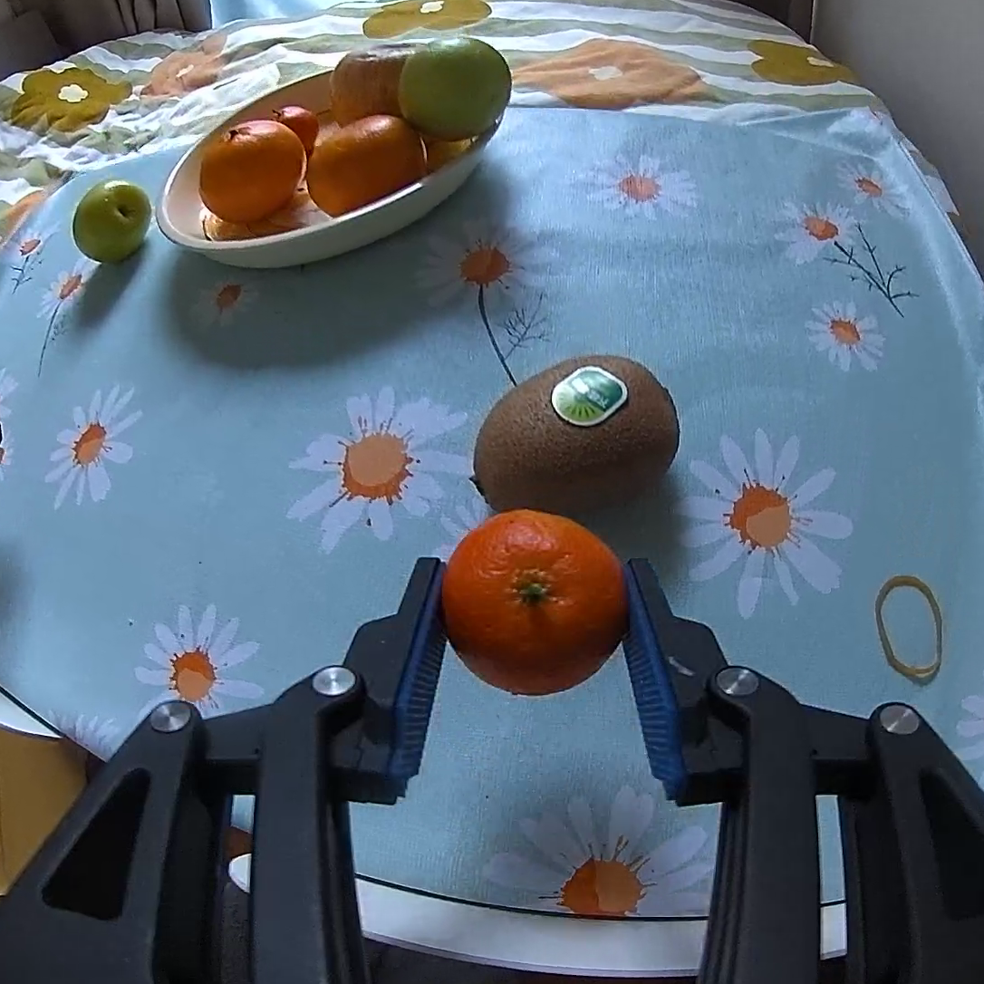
<question>If a bug swapped left and right in a detector, which object would it wrongly call the left one, the green apple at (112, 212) or the brown kiwi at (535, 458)?</question>
<answer>the brown kiwi</answer>
<question>If a radar at the camera scanned the scene, which of the green apple or the brown kiwi would give the longer echo delay?</question>
<answer>the green apple</answer>
<question>After rotating the image 180 degrees, would the brown kiwi be shown higher than the green apple?</question>
<answer>yes</answer>
<question>If the camera faces along -z, as in OpenGL, which would have the larger z coordinate, the green apple or the brown kiwi?</question>
<answer>the brown kiwi</answer>
<question>Sweeping across the image from its right edge, which of the green apple or the brown kiwi would the gripper draw level with first?</question>
<answer>the brown kiwi</answer>
